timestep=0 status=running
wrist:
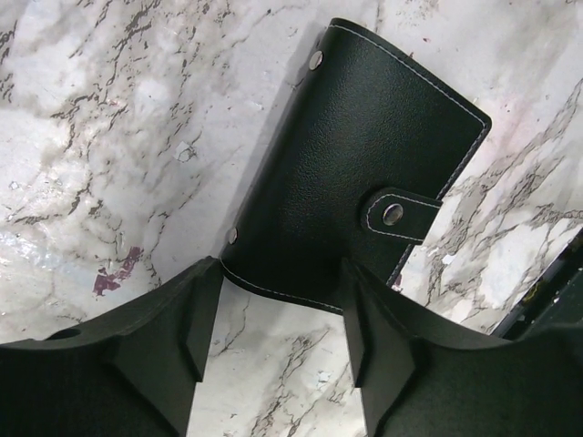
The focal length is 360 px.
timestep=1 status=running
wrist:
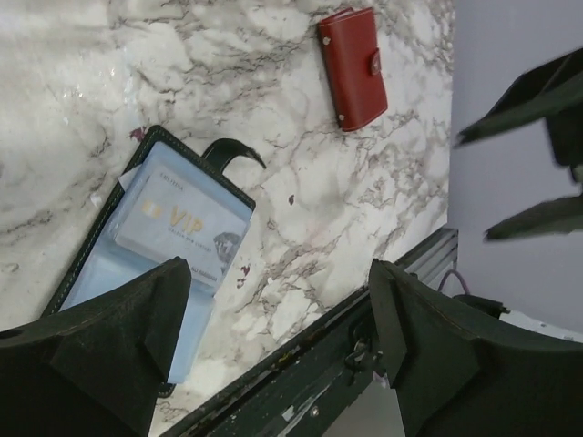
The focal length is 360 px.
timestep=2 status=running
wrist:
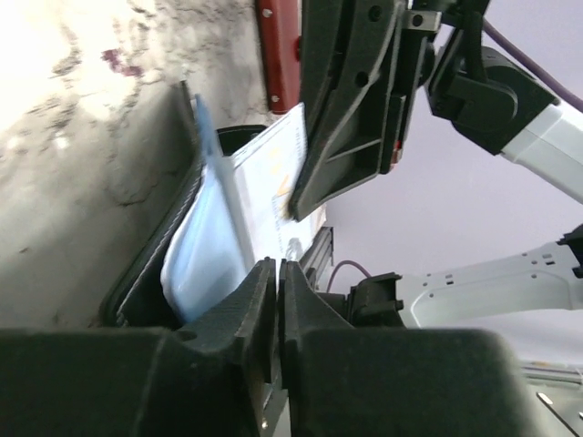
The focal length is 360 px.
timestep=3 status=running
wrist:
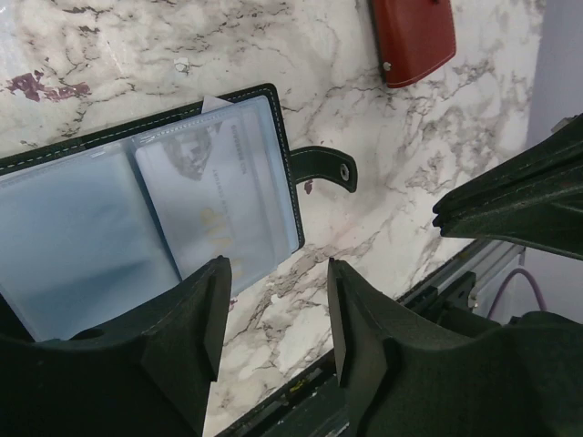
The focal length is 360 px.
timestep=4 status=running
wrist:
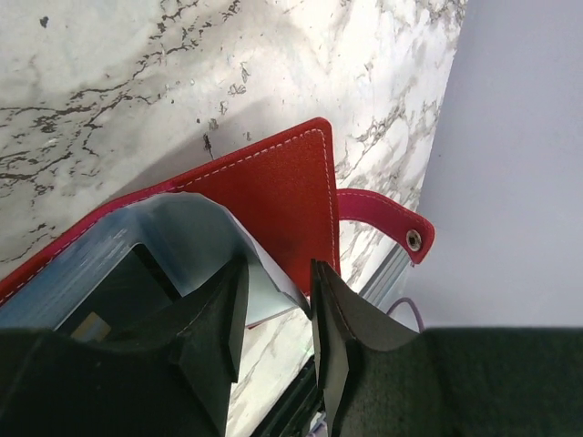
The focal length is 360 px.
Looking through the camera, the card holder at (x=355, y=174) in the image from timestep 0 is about 13.5 centimeters away.
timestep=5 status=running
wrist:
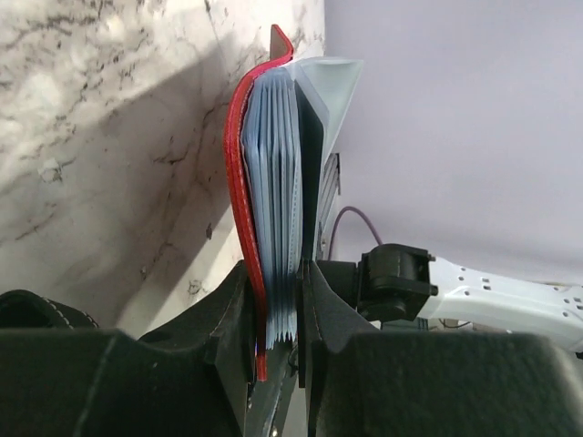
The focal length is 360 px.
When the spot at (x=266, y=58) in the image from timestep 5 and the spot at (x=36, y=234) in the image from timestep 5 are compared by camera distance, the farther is the spot at (x=266, y=58) in the image from timestep 5.
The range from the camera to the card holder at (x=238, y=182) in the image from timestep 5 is 9.1 centimeters.
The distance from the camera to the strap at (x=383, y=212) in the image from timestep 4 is 17.5 centimeters.
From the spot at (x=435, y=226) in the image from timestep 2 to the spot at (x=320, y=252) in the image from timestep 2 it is 25.1 centimeters.
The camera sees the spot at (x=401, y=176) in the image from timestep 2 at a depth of 72.8 centimeters.
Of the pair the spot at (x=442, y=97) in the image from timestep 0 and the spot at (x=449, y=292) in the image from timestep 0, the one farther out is the spot at (x=449, y=292) in the image from timestep 0.
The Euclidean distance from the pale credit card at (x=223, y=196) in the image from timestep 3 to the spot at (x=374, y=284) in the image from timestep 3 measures 18.7 centimeters.
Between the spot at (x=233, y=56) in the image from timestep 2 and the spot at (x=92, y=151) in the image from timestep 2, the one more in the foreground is the spot at (x=92, y=151) in the image from timestep 2.
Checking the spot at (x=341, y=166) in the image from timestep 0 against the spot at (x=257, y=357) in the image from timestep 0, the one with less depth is the spot at (x=341, y=166) in the image from timestep 0.
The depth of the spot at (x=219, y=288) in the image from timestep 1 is 28.0 centimeters.
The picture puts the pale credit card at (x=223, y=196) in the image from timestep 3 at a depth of 17.8 centimeters.
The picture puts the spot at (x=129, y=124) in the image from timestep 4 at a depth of 11.0 centimeters.
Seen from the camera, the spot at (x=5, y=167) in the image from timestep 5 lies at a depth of 9.2 centimeters.
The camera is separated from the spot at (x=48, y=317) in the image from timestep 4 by 9.3 centimeters.
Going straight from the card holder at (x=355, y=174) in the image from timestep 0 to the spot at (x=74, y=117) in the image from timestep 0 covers 10.1 centimeters.
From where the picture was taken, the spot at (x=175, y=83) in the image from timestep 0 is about 12.6 centimeters away.
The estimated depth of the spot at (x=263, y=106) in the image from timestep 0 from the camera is 13.8 centimeters.
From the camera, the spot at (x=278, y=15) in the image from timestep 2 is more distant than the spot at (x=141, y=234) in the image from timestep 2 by 13.6 centimeters.
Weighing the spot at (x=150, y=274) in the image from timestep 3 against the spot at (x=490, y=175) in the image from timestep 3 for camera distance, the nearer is the spot at (x=490, y=175) in the image from timestep 3.
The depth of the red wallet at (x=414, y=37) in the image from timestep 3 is 24.2 centimeters.
